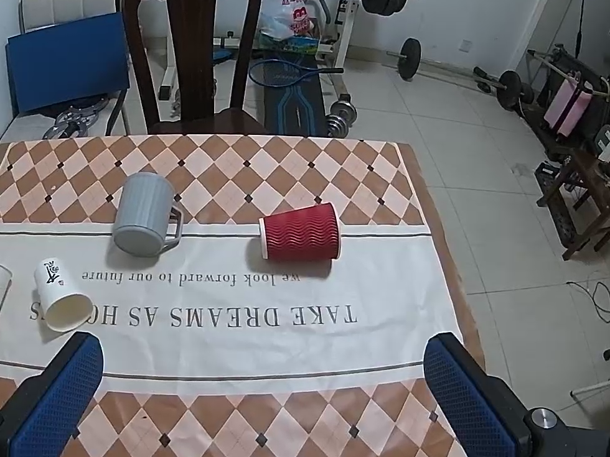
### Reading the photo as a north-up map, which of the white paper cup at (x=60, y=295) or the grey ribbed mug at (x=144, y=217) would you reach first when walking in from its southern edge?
the white paper cup

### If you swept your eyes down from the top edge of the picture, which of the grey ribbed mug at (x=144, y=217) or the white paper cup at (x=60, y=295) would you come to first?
the grey ribbed mug

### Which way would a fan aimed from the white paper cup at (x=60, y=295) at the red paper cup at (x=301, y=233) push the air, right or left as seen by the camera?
right

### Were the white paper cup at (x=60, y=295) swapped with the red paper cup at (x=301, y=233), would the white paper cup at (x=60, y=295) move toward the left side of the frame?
no

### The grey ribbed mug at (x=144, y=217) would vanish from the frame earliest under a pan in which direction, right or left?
right

